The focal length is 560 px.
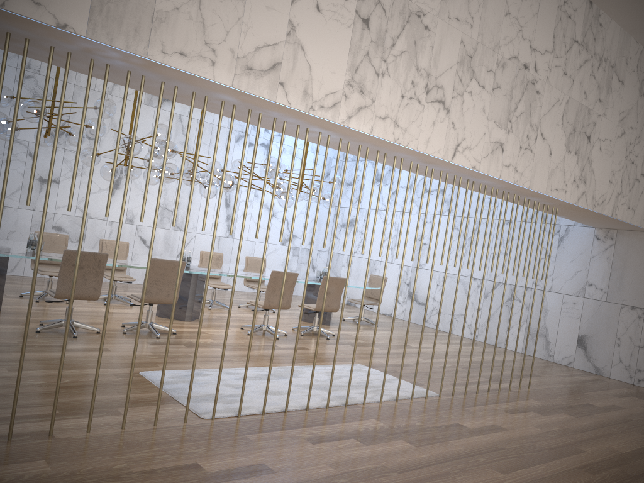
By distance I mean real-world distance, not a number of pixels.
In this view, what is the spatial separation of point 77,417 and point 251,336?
1.39 metres

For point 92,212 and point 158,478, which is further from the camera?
point 92,212

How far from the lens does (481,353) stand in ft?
32.4

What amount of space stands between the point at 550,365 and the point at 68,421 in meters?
8.17

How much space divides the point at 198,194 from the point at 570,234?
775cm

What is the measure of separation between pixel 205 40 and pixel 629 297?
329 inches

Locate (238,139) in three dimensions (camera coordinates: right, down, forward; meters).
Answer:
(-1.97, -2.38, 13.06)

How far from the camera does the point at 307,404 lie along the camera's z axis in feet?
16.4

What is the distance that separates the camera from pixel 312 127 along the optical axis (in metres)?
4.89

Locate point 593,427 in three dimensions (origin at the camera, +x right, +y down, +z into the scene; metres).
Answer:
(2.90, 2.00, 5.97)

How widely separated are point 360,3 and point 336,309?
5.40 meters

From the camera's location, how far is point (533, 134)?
6421mm

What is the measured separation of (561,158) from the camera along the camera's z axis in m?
6.88

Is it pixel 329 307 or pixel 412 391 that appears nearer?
pixel 412 391

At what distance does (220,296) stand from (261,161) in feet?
11.6

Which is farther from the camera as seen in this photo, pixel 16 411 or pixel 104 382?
pixel 104 382

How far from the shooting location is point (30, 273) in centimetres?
1054

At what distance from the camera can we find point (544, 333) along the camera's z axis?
1029 cm

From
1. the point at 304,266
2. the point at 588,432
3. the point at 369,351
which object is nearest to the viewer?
the point at 588,432

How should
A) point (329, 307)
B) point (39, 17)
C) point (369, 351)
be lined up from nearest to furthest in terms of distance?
point (39, 17) → point (369, 351) → point (329, 307)

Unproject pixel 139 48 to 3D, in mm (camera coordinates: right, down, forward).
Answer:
(-1136, -1207, 3480)

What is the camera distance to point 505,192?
7.08 meters

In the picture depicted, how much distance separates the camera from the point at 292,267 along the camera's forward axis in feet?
47.4
